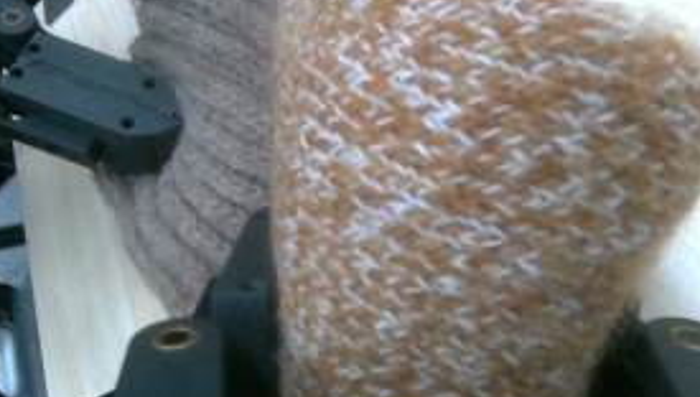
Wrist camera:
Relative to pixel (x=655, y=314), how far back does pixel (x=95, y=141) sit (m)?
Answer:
0.026
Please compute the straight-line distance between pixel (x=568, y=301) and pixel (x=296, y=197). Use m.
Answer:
0.035
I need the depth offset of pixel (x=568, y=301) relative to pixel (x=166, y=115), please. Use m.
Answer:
-0.062
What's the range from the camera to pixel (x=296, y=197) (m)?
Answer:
0.070
